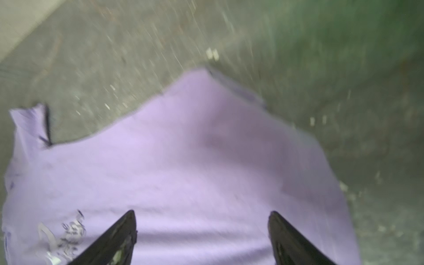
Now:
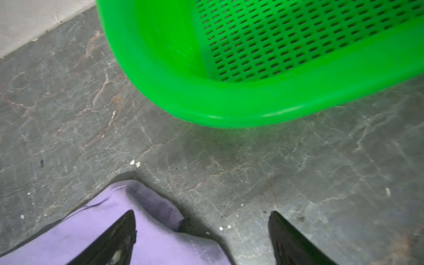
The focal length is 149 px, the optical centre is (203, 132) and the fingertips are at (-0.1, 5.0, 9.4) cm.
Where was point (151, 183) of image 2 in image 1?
[229, 73]
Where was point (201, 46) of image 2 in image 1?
out of view
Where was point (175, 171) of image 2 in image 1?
[259, 60]
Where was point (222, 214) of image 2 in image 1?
[317, 103]
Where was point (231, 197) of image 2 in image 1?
[334, 84]
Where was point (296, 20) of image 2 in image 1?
out of view
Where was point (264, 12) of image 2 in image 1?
out of view
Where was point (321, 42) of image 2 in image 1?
out of view
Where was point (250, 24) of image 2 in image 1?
out of view
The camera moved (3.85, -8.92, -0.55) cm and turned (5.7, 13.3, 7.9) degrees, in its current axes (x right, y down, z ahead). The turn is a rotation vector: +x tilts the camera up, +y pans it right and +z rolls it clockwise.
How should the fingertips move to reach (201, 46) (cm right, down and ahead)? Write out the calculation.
Match in image 1: out of view, so can't triangulate
Depth ≈ 15.6 cm
Right of the camera ≈ -0.2 cm
Down from the camera ≈ -8.5 cm
Offset = (right, down, depth) - fingertips = (-0.2, -8.5, 15.6) - (-0.1, 5.0, 9.4) = (-0.1, -13.5, 6.2) cm
Between the fingers? no
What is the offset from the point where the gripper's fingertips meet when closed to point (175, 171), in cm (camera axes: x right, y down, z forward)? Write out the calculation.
Match in image 1: (259, 60)
Lens distortion: small
With the camera's turn undone = (259, 60) rotated by (-5.7, -13.3, -7.9) degrees = (212, 76)
Disparity in y = 76 - 171 = -95 px
Pixels from centre = 76 - 132 = -56 px
Depth = (focal length · move down - pixels from centre · move ahead) / disparity = (149 · (-8.92) - (-56) · (-0.55)) / (-95) = (-1329.08 - 30.8) / (-95) = -1359.88 / (-95) = 14.3 cm
Right of the camera ≈ -2.8 cm
Down from the camera ≈ 3.5 cm
Offset = (right, down, depth) - fingertips = (-2.8, 3.5, 14.3) - (-0.1, 5.0, 9.4) = (-2.7, -1.5, 4.9) cm
Between the fingers? no
